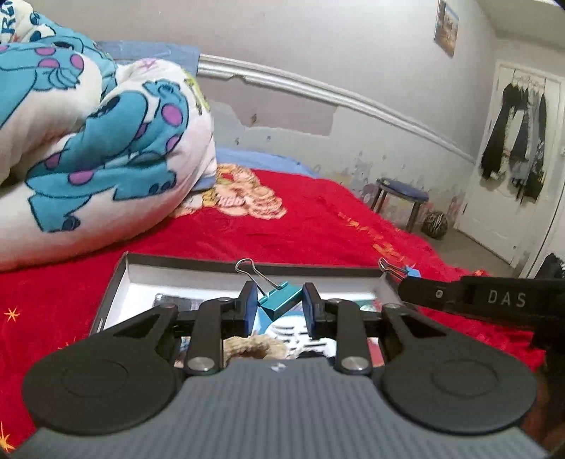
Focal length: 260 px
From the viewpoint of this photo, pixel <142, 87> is 0.300 m away.
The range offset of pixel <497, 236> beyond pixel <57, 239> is 1.817 m.
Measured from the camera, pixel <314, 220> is 0.504 m away.
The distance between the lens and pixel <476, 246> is 2.149 m.
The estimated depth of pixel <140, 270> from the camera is 0.249 m.
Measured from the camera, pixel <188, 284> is 0.263 m away.
